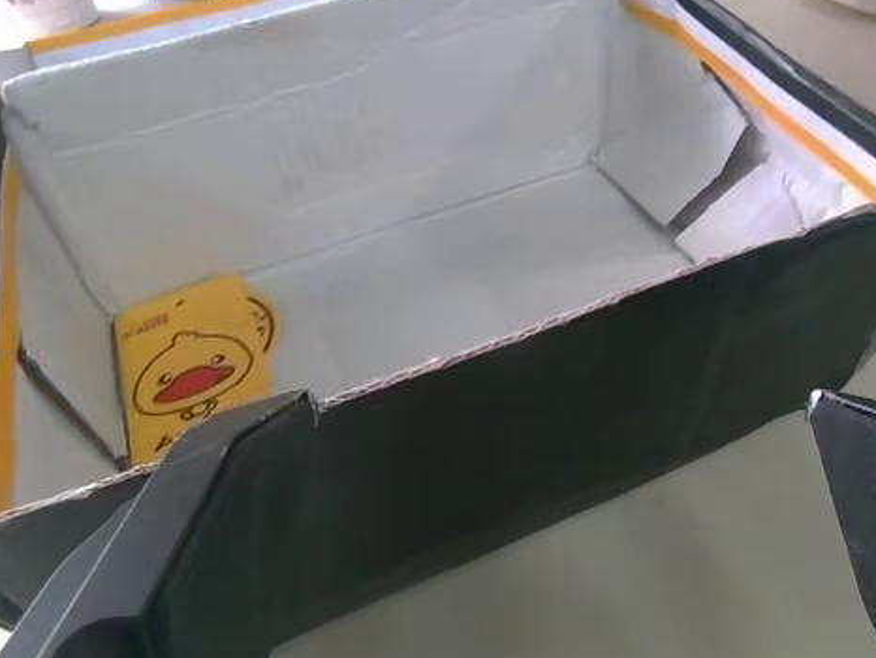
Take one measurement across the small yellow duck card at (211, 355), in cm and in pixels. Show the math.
Real size: about 4.8 cm
Edges: (121, 392), (278, 329)
Size in the image = sqrt((278 - 121)^2 + (392 - 329)^2) = 169 px
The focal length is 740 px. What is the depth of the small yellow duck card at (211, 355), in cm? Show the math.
Distance = focal length * real size / size in the image = 740 * 4.8 / 169 = 21.0 cm
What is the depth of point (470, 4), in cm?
22.3
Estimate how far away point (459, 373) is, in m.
0.120
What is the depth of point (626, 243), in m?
0.250
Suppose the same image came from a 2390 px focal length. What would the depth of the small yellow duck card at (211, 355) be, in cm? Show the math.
Distance = focal length * real size / size in the image = 2390 * 4.8 / 169 = 67.9 cm
